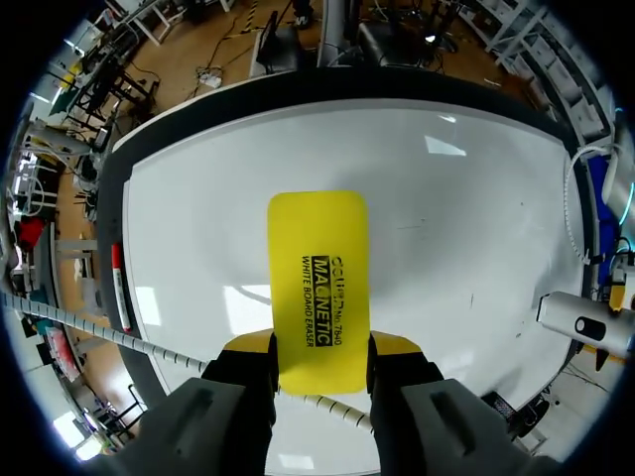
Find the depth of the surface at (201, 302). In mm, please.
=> 200mm
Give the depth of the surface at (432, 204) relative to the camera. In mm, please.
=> 191mm
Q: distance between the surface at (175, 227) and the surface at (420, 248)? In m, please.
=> 0.272m
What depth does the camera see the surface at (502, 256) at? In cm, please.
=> 18.7cm
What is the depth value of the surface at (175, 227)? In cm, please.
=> 20.2cm
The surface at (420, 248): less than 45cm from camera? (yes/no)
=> yes
